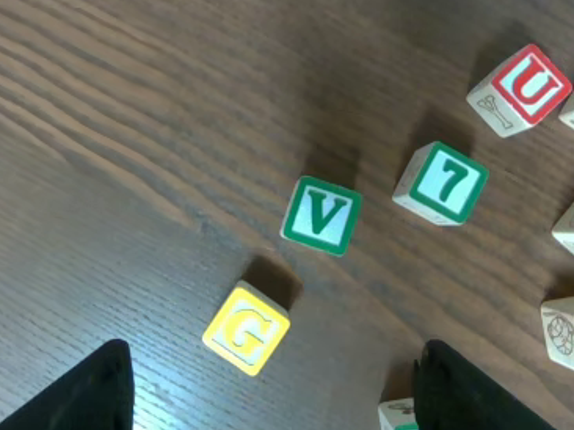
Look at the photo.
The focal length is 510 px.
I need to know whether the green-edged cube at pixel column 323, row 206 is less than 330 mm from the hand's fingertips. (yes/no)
Yes

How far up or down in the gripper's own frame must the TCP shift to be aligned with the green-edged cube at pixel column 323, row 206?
Down 0.04 m

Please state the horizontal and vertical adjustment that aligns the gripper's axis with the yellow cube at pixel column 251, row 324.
Left 0.01 m, then down 0.08 m

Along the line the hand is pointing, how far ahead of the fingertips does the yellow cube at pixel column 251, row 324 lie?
0.11 m

